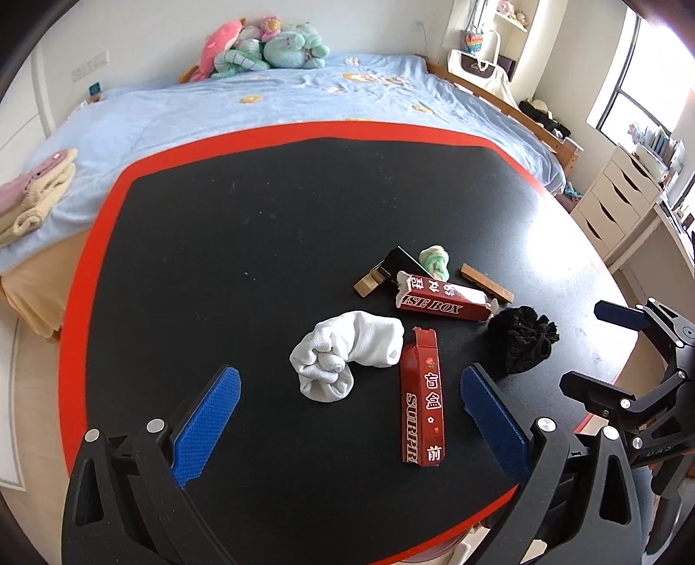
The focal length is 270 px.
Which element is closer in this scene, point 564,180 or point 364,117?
point 364,117

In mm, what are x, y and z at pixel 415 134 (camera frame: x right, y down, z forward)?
(111, -276, 394)

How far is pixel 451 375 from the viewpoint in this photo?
0.182 meters

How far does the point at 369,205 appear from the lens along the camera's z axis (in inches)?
10.54

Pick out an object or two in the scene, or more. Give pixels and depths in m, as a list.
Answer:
- wooden strip (485, 283): 0.228 m
- black sock (524, 338): 0.169 m
- black table (260, 243): 0.223 m
- white sock (348, 353): 0.148 m
- black card (402, 260): 0.201 m
- green-white sock (434, 260): 0.216 m

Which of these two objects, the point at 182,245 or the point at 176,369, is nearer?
the point at 176,369

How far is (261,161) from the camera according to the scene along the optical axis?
0.963 feet

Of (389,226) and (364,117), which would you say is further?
(364,117)

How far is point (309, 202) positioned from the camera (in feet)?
0.850

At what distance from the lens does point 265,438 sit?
14.4 centimetres

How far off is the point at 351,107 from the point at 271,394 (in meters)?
0.709

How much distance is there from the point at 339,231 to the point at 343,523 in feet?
0.764

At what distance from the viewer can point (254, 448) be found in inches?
5.49

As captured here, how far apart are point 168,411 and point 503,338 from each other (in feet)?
0.854

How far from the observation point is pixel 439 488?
13.7 cm

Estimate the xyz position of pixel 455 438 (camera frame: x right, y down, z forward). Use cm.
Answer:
(7.3, 10.0, 15.7)

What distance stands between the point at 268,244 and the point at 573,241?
1.452ft

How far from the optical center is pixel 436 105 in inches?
29.73
